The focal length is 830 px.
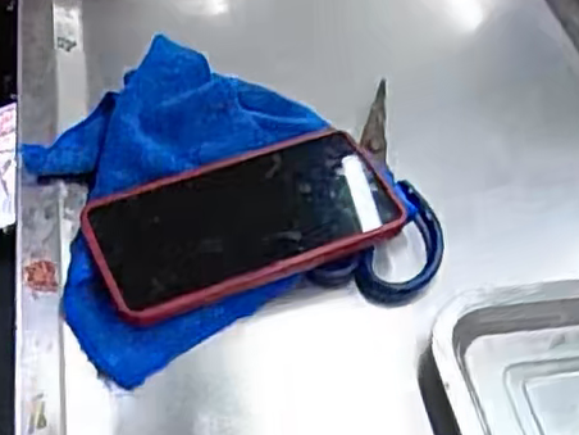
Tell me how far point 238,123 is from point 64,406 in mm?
203

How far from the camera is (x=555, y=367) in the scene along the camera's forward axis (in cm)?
44.9

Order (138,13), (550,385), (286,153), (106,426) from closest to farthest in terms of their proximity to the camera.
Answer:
(106,426) → (550,385) → (286,153) → (138,13)

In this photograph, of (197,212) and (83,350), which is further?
(197,212)

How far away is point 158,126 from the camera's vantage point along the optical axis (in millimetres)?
487

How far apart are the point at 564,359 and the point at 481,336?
4.7cm

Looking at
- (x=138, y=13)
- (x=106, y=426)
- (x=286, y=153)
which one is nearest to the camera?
(x=106, y=426)

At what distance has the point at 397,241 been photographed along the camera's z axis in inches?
19.52

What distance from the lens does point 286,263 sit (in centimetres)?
43.7

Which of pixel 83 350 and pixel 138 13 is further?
pixel 138 13

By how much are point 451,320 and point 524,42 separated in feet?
2.056

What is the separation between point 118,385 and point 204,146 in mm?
156

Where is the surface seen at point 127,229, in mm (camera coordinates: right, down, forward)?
(-87, 6, 445)

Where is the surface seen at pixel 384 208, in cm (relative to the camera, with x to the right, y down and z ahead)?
(5.2, -0.5, 46.6)

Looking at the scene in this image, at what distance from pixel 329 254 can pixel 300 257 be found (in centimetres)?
1.9

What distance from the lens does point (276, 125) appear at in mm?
511

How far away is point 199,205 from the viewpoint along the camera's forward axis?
0.456 m

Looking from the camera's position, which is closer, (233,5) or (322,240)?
(322,240)

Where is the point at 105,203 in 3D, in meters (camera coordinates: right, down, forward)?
(-0.101, -0.008, 0.453)

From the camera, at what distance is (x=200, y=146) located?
0.490m

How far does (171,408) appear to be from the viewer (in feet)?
1.309

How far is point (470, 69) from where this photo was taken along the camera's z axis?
41.12 inches

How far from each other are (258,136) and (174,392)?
0.170 metres
